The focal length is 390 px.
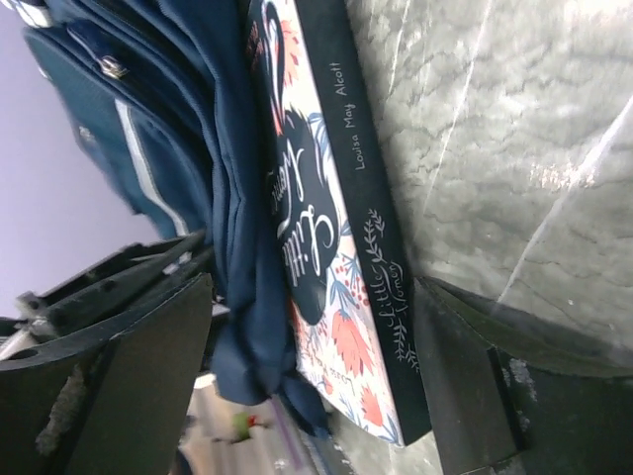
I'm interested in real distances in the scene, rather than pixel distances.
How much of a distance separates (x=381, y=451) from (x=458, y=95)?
0.684ft

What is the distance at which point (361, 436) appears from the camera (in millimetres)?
259

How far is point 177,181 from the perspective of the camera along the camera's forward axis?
279mm

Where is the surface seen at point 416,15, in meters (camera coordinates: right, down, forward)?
(0.028, -0.068, 0.118)

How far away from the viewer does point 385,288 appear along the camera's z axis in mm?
145

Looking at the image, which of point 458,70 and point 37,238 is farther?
point 37,238

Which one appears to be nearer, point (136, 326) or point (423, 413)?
point (136, 326)

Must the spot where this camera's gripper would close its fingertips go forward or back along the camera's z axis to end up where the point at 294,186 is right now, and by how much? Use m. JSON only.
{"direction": "forward", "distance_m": 0.034}

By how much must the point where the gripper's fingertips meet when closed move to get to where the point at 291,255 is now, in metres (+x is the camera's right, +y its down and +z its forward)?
(-0.013, -0.007, 0.065)

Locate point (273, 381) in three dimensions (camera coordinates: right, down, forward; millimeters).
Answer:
(-35, 100, 267)

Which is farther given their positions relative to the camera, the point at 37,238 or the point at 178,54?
the point at 37,238

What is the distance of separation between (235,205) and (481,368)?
16.4 centimetres

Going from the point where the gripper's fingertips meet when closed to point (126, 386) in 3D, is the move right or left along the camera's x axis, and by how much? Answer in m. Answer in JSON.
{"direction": "left", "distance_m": 0.038}

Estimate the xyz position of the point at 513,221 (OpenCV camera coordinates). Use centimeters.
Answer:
(5.0, -0.4, 10.3)

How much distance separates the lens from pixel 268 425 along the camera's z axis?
25.08 inches

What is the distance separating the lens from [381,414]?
0.497 feet

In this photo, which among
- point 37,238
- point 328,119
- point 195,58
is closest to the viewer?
point 328,119

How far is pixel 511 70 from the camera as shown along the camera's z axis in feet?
0.31

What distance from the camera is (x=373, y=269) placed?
0.472 ft

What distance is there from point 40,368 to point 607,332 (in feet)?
0.36

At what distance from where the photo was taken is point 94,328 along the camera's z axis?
0.09 metres

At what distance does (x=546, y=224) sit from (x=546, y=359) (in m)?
0.04

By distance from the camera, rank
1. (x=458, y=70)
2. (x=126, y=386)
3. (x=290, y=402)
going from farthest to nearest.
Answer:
1. (x=290, y=402)
2. (x=458, y=70)
3. (x=126, y=386)

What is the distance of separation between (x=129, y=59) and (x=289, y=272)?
0.14 m

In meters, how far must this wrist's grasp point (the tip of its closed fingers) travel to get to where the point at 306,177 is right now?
0.05

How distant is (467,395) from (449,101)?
3.18 inches

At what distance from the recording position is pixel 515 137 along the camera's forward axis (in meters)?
0.10
